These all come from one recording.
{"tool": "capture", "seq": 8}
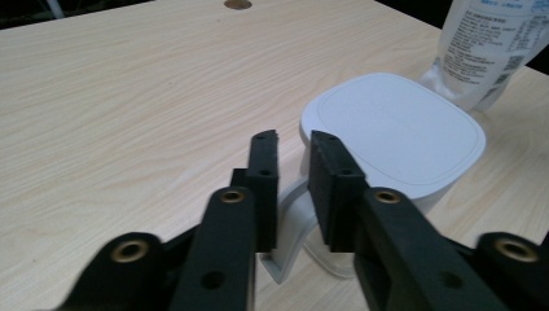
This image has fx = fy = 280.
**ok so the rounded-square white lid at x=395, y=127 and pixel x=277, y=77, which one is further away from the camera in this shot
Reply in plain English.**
Pixel x=277, y=77.

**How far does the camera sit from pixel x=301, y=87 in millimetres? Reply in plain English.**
Maybe 346 mm.

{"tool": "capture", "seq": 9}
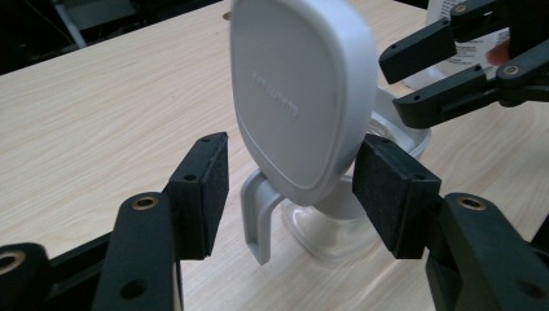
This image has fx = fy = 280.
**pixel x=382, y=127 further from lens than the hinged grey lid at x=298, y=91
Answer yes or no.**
Yes

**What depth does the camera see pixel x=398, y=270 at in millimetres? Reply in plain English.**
About 204 mm.

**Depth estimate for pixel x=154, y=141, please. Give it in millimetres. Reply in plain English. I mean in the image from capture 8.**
269 mm, roughly.

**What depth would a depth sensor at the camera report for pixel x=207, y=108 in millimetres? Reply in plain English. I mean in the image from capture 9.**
Somewhere near 339 mm.

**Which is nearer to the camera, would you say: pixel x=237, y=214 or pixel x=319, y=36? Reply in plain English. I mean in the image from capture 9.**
That would be pixel x=319, y=36.

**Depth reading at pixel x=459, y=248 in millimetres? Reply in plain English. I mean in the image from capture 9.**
The camera is 61 mm from pixel x=459, y=248.

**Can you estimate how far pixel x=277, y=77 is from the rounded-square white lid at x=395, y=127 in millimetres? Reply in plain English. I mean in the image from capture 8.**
243 mm

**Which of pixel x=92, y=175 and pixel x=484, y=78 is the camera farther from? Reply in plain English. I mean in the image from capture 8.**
Probably pixel x=484, y=78.

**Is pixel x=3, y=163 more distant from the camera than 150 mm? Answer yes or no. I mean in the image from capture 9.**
Yes

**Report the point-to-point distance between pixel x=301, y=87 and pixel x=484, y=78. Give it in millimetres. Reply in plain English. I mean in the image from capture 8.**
About 193 mm apart.

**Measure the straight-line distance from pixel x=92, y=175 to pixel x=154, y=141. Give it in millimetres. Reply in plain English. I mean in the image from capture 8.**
Around 59 mm, point to point.

